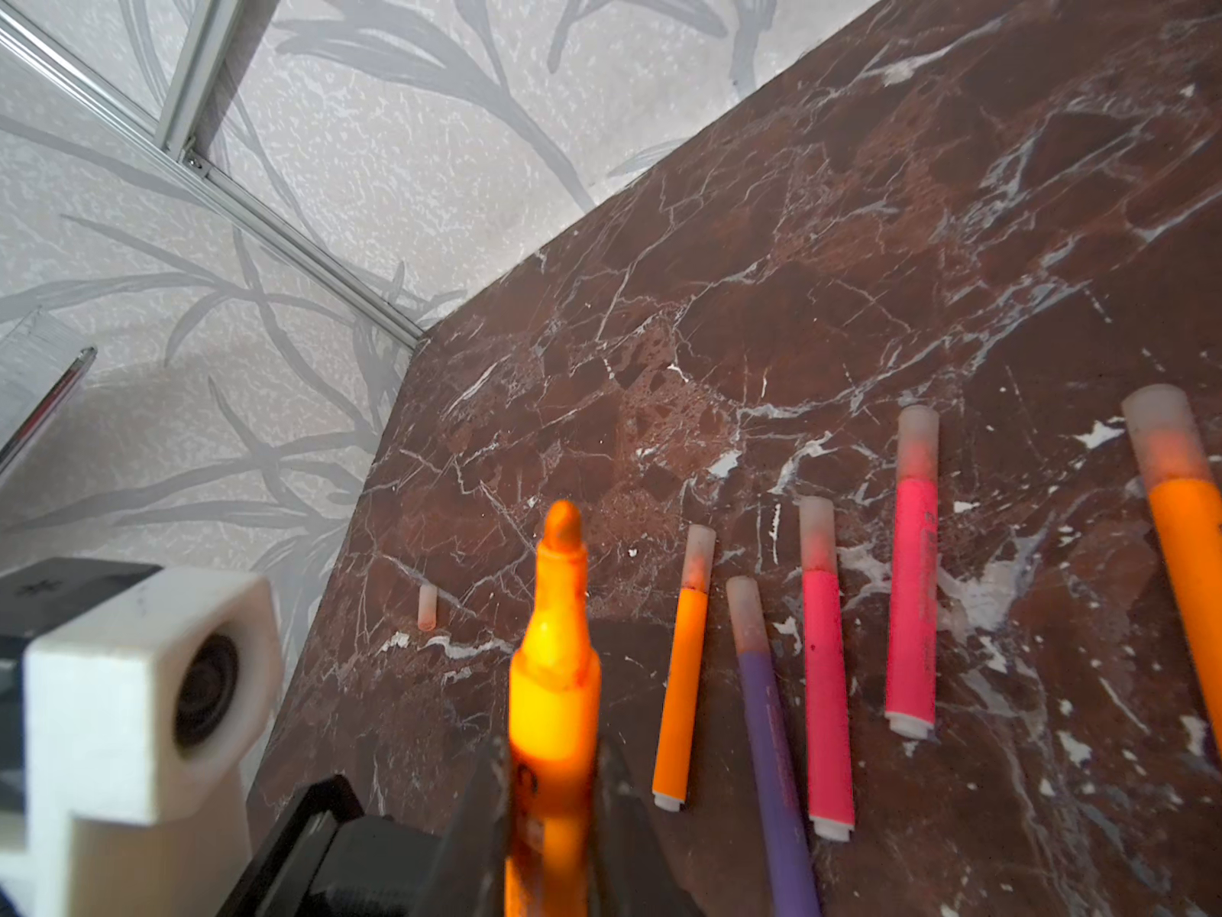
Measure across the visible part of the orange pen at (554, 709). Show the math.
True size ≈ 1.4 cm
Endpoints: (509, 708), (598, 710)
Apparent size = √((598 - 509)² + (710 - 708)²) = 89 px
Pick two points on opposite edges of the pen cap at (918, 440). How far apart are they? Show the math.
True size ≈ 3.3 cm
Endpoints: (917, 477), (919, 405)
Apparent size = √((919 - 917)² + (477 - 405)²) = 72 px
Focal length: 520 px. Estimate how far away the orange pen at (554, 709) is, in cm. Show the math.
Depth = focal length × true size / apparent size = 520 × 1.4 / 89 = 8.2 cm
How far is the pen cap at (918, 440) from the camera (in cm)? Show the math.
Depth = focal length × true size / apparent size = 520 × 3.3 / 72 = 23.8 cm
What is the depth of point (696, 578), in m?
0.283
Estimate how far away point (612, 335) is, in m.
0.465
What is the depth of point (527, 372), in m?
0.546
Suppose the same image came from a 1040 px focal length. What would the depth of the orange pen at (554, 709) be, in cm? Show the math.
Depth = focal length × true size / apparent size = 1040 × 1.4 / 89 = 16.4 cm
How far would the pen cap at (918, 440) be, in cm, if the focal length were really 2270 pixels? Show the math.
Depth = focal length × true size / apparent size = 2270 × 3.3 / 72 = 104.0 cm
